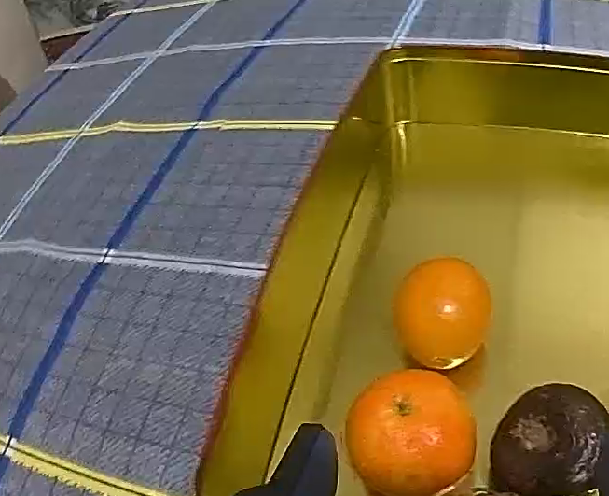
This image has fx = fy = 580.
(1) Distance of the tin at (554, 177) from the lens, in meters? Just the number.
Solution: 0.255
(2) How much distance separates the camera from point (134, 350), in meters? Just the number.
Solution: 0.241
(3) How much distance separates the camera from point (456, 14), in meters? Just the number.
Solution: 0.404
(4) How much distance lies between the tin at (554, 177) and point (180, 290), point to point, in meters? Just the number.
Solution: 0.184
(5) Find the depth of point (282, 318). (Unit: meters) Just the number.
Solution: 0.194
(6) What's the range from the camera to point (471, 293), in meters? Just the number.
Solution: 0.185
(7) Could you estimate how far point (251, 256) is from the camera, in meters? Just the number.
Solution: 0.264
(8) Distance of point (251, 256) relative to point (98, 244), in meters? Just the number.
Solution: 0.095
